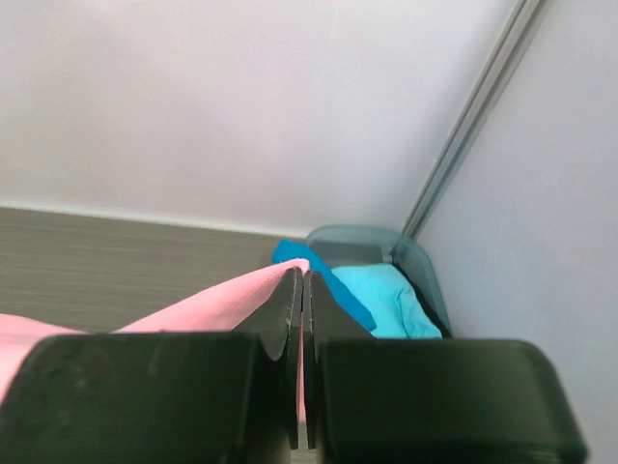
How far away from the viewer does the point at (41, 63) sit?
Estimated at 21.7 inches.
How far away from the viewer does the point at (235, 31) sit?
Estimated at 20.6 inches.
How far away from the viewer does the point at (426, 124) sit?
Estimated at 25.0 inches.
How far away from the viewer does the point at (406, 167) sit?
Estimated at 27.8 inches.
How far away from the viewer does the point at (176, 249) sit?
Estimated at 29.2 inches.
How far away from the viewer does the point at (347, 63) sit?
Estimated at 22.0 inches.
